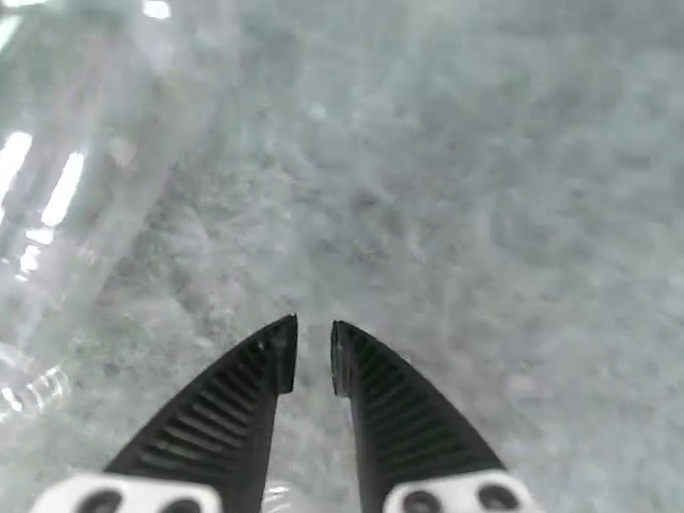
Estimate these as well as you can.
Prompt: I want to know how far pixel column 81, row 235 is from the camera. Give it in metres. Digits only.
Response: 0.130

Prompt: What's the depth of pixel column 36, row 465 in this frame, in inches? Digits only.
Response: 6.3

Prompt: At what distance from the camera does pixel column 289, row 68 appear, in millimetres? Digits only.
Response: 115

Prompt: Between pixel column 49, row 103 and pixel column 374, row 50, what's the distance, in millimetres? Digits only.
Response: 79

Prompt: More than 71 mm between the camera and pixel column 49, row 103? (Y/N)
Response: Y

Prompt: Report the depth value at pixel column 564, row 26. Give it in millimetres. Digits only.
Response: 111

